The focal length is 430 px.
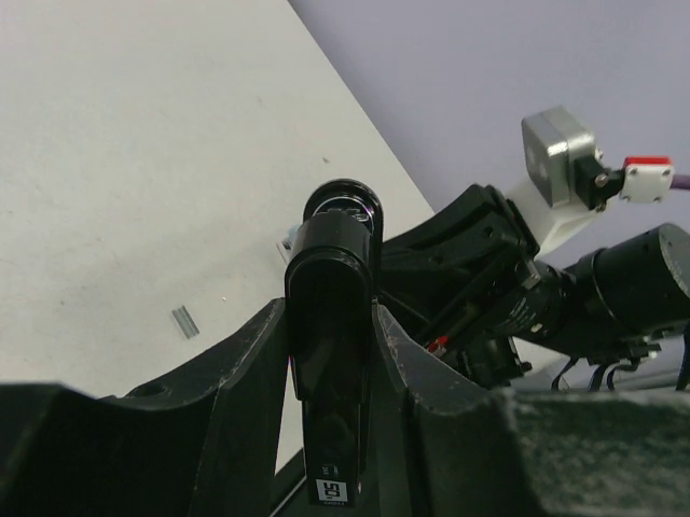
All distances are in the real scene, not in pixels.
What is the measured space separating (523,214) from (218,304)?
0.362 m

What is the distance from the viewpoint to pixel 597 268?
269 mm

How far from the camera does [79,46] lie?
532 millimetres

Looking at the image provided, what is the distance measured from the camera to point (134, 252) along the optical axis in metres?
0.466

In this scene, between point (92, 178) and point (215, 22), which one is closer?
point (92, 178)

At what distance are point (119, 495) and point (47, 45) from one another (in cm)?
65.1

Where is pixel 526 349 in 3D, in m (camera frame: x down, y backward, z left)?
(0.107, -0.525, -0.229)

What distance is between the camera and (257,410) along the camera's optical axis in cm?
4.0

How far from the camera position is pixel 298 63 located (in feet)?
2.573

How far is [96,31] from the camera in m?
0.557

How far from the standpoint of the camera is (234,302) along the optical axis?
1.678 feet

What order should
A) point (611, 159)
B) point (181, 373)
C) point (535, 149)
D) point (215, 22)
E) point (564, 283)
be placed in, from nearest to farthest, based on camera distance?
point (181, 373) → point (535, 149) → point (564, 283) → point (611, 159) → point (215, 22)

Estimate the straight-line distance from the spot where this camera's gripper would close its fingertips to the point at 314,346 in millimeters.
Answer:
50

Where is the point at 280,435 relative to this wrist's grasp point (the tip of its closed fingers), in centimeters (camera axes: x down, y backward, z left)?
(0.3, 10.1, 0.2)

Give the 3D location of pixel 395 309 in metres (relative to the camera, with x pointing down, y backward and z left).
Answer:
(0.029, -0.270, -0.033)

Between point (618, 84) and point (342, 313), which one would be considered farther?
point (618, 84)

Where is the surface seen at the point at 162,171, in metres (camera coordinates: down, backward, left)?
(-0.115, -0.528, 0.226)

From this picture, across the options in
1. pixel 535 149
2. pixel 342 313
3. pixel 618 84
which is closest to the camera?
pixel 342 313

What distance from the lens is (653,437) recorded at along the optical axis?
1.39 inches

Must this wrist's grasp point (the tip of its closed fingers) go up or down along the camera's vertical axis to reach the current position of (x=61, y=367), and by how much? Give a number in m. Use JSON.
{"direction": "down", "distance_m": 0.079}

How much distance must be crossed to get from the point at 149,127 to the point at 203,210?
130 millimetres

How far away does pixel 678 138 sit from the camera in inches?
23.56

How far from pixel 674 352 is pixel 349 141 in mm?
650

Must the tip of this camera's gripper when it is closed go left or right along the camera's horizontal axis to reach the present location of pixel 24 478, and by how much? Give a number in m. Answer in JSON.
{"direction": "left", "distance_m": 0.018}

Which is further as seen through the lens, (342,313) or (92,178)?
(92,178)

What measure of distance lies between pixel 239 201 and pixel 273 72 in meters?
0.292

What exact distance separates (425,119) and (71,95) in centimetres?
58.0
